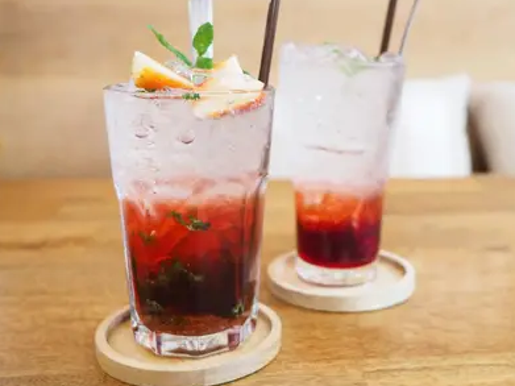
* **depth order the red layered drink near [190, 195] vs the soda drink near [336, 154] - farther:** The soda drink
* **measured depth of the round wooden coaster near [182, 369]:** 62.6 cm
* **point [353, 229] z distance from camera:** 77.0 cm
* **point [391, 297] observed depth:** 74.4 cm
